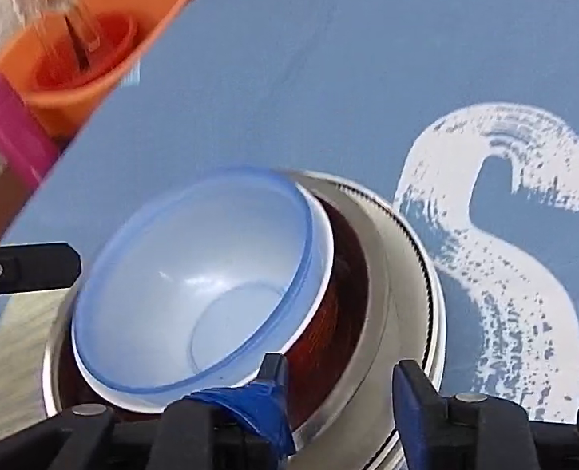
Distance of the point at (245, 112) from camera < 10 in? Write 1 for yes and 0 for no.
0
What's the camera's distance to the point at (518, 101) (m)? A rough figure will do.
Estimated at 0.32 m.
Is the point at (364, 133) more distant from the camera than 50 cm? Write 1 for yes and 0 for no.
0
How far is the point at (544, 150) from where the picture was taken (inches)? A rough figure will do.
About 12 in.
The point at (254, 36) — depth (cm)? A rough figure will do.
Estimated at 46 cm.
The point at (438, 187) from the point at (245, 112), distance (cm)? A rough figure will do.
About 16 cm.
